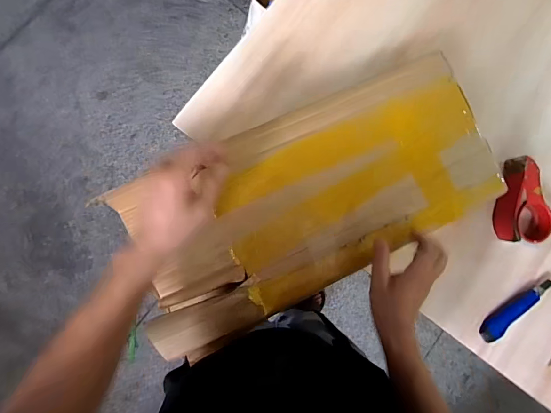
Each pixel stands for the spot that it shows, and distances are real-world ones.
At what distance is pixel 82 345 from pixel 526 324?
788mm

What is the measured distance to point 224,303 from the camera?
1.570ft

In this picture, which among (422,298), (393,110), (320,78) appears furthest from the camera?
(320,78)

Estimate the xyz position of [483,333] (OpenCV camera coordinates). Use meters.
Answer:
(0.410, 0.249, 0.638)

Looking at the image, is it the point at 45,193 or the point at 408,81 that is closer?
the point at 408,81

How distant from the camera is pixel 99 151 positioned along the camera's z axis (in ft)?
4.41

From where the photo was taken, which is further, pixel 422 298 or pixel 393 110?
pixel 393 110

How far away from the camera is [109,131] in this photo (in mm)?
1360

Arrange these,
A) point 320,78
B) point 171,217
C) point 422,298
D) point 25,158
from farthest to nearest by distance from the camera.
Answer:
1. point 25,158
2. point 320,78
3. point 422,298
4. point 171,217

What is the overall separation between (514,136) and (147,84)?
1.25m

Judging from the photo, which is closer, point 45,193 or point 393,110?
point 393,110

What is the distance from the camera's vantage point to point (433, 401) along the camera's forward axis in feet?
1.35

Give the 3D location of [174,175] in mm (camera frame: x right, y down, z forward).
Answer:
(-107, -33, 378)

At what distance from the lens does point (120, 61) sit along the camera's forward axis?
1368 millimetres

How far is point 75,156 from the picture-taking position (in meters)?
1.33

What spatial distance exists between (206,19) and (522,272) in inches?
55.29

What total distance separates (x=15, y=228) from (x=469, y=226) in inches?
57.48

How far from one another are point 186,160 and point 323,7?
1.512 ft

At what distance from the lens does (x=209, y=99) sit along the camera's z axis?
2.049 feet

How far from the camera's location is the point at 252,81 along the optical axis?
0.63 m

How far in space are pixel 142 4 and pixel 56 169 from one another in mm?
714

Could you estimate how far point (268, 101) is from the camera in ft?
2.08

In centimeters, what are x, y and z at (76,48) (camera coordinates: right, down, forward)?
(-73.9, -59.3, 134.7)
